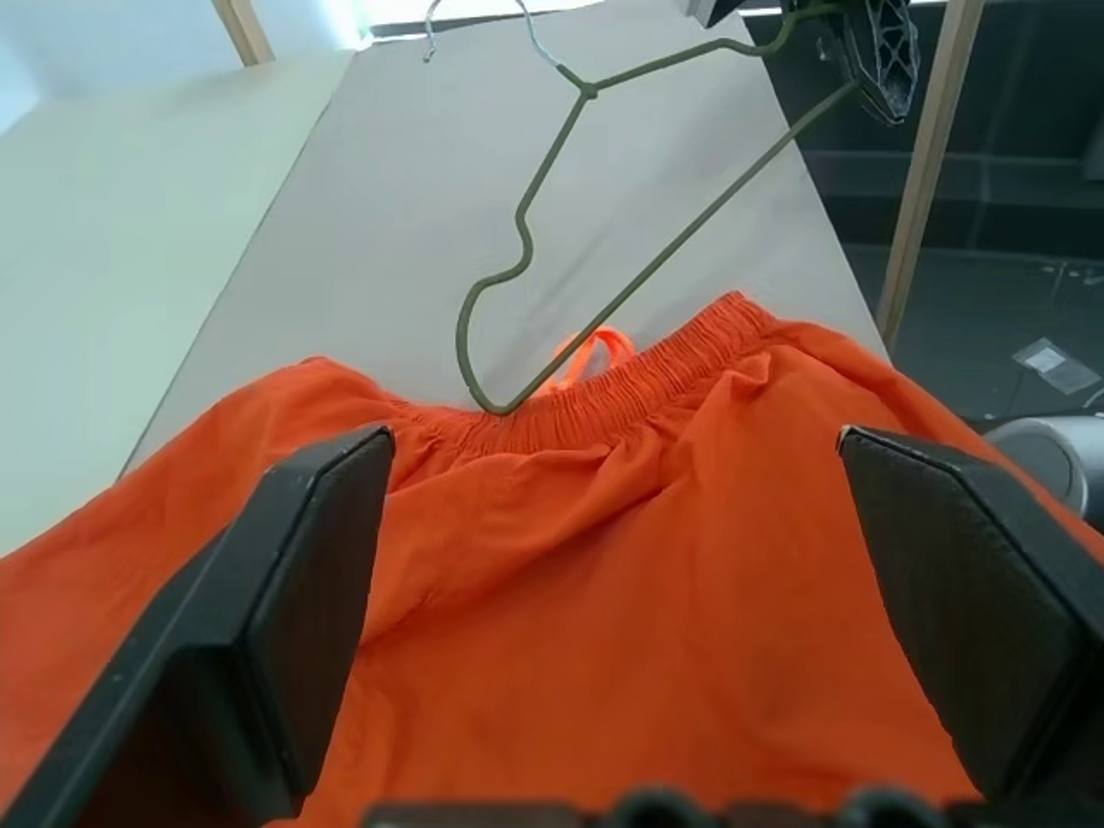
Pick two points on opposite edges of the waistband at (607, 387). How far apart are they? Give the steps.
Actual size: about 14.2 cm
Endpoints: (445, 441), (761, 336)
Size in pixels = sqrt((761 - 445)^2 + (441 - 336)^2) = 333 px
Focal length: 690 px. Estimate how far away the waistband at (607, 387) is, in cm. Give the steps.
Depth = focal length * actual size / size in pixels = 690 * 14.2 / 333 = 29.4 cm
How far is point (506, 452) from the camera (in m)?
0.28
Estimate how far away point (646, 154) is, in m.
0.47
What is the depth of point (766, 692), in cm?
21.5
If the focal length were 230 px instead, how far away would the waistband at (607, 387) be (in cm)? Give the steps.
Depth = focal length * actual size / size in pixels = 230 * 14.2 / 333 = 9.8 cm
